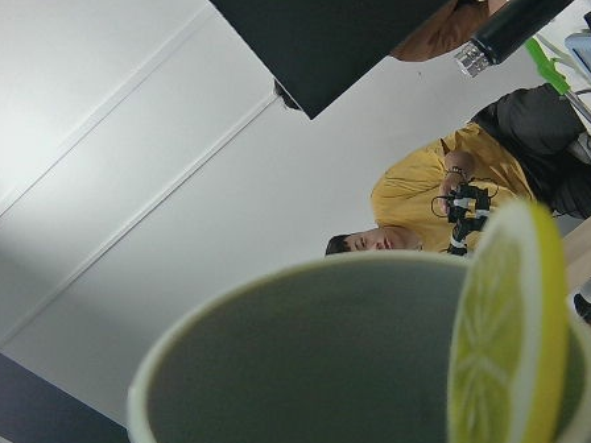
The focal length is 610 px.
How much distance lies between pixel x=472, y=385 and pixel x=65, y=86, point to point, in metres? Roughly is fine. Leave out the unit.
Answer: 2.63
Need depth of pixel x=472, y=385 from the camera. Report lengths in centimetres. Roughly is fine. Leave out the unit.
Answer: 12
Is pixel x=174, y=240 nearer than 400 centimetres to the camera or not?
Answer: yes
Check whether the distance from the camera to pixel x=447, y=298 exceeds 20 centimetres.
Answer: no
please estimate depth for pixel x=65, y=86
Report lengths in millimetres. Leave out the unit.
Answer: 2503
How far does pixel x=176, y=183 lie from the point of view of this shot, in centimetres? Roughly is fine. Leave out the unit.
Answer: 271
